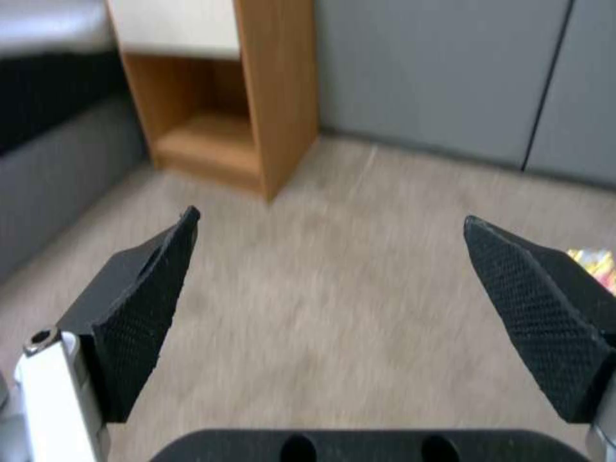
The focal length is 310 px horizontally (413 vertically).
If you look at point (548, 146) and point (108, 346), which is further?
point (548, 146)

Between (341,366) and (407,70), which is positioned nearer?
(341,366)

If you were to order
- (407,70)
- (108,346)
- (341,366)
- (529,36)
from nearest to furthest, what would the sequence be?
(108,346), (341,366), (529,36), (407,70)

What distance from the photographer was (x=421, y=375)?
455 millimetres

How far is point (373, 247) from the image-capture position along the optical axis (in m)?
0.642

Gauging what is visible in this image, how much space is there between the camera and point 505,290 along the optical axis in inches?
3.84

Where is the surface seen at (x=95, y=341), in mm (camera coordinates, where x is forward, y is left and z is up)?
(69, 47, -18)

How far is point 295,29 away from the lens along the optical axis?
758mm

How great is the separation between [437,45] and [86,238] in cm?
91.5

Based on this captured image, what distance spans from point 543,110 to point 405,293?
18.27 inches

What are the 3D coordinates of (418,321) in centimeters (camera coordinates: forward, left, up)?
(51.4, -18.1, -10.8)

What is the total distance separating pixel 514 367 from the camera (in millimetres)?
447

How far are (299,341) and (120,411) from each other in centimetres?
45.5

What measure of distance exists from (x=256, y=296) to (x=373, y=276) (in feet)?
0.733

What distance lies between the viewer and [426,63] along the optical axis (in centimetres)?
75.1

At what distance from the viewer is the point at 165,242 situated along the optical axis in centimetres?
9.9

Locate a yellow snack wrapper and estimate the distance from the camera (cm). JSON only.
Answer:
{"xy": [593, 261], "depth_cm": 52.1}

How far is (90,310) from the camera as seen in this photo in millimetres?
75
